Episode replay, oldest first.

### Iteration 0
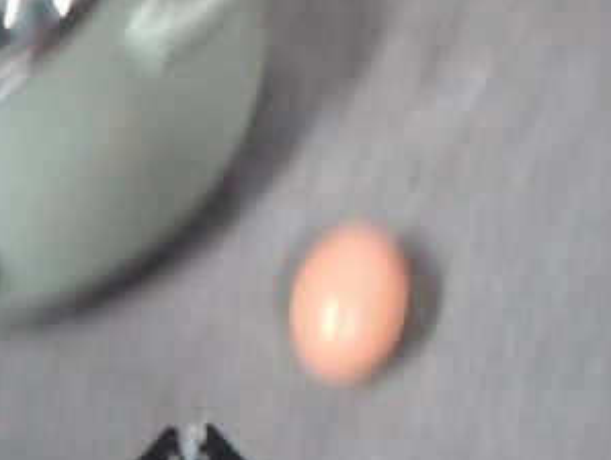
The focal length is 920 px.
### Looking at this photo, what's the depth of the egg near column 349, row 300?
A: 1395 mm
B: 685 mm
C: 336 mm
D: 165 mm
C: 336 mm


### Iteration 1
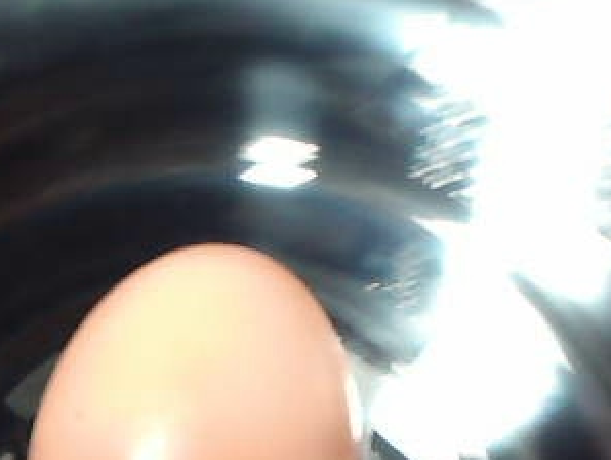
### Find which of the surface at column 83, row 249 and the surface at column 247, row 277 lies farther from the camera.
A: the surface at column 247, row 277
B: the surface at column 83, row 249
B: the surface at column 83, row 249

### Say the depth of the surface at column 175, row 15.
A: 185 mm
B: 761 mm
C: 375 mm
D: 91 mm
A: 185 mm

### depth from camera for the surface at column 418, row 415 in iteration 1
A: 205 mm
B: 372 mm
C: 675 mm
A: 205 mm

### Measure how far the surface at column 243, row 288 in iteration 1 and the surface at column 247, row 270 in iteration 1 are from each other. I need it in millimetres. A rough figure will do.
4 mm

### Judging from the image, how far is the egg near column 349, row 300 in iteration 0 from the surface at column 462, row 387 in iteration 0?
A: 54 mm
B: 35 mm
A: 54 mm

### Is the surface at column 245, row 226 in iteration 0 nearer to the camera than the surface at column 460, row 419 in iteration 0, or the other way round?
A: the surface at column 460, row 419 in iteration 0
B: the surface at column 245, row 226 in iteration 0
A: the surface at column 460, row 419 in iteration 0

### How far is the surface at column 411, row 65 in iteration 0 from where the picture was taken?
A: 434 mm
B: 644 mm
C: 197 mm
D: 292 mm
A: 434 mm

